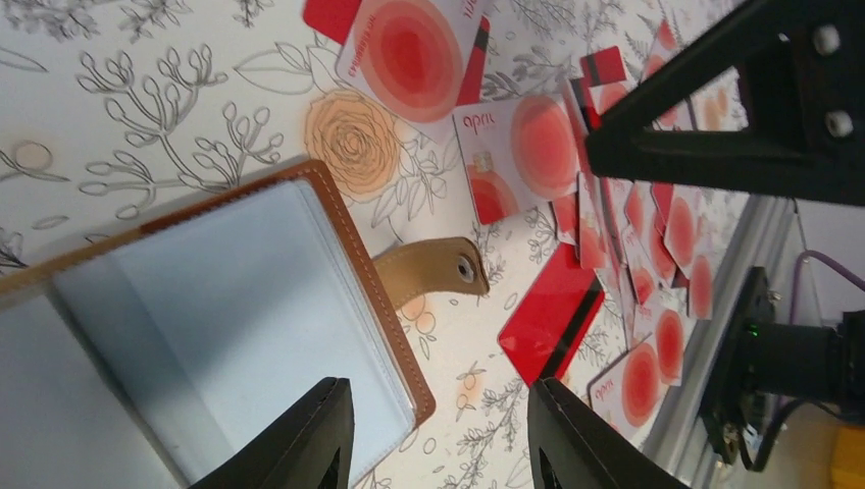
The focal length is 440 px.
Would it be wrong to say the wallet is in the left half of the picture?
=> no
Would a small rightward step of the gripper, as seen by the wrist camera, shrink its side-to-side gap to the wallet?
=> no
